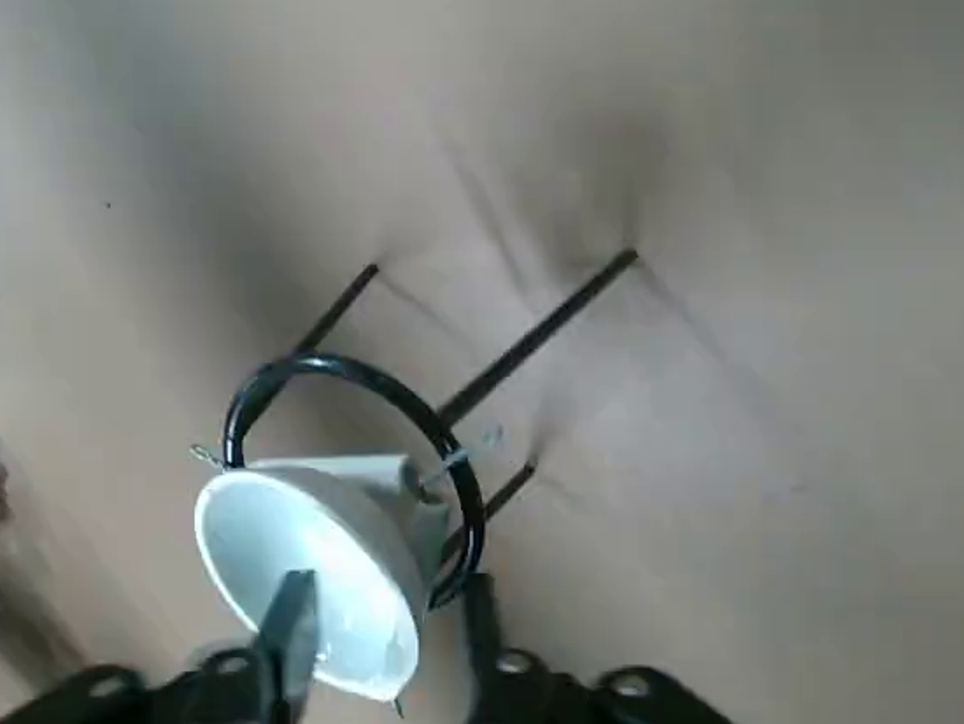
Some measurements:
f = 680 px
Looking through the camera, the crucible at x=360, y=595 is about 7in away.
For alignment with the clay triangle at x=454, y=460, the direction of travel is right.
